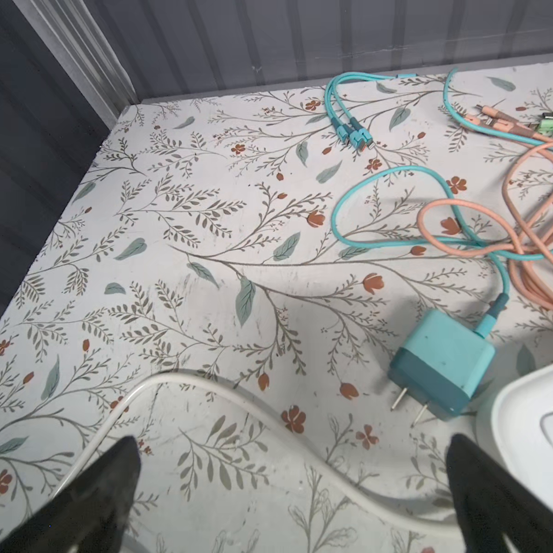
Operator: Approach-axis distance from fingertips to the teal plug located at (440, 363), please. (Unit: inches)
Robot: 2.7 inches
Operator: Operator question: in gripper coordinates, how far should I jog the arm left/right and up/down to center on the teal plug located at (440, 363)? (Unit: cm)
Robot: Right: 8.3 centimeters; down: 2.8 centimeters
